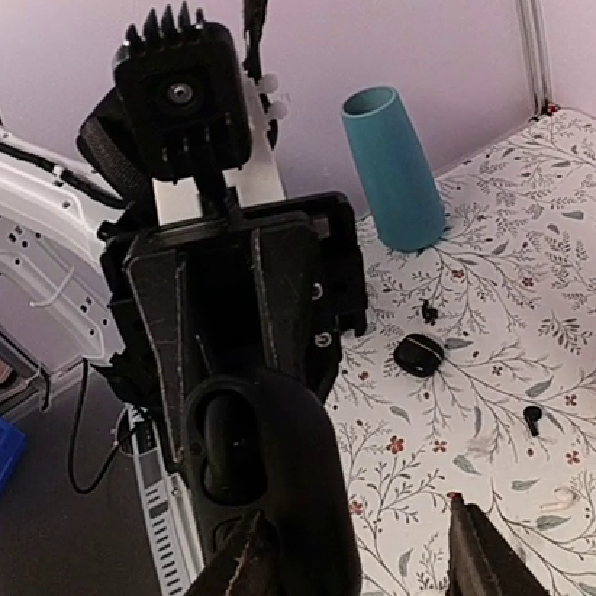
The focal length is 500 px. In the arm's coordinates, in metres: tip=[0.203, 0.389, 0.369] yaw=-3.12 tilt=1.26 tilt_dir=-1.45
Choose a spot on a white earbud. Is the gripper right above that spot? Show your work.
White earbud: pixel (566, 496)
Going straight down, the gripper lands at: (360, 529)
Gap right in the image ≈ 0.083 m
Gap up in the image ≈ 0.108 m
Image right, in the arm's axes = (cos(yaw), sin(yaw)) = (cos(-3.12), sin(-3.12)) = (-1.000, -0.022)
Image up, in the arm's axes = (-sin(yaw), cos(yaw)) = (0.022, -1.000)
Move = gap right · image right + gap up · image up = 0.083 · (-1.000, -0.022) + 0.108 · (0.022, -1.000) = (-0.081, -0.110) m
Goal = tip + move = (0.203, 0.389) + (-0.081, -0.110) = (0.122, 0.279) m
Length of the move = √((-0.081)² + (-0.110)²) = 0.137 m
Lined up (within 0.02 m)? 0.137 ≥ 0.02, so no
